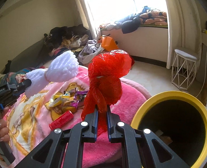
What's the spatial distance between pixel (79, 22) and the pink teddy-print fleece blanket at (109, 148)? approximately 255 cm
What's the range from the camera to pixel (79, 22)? approximately 181 cm
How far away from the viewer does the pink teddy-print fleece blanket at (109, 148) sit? approximately 17 cm
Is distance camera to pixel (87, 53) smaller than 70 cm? nope
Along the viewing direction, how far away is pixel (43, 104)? approximately 34 cm
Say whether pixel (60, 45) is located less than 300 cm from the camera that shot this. yep
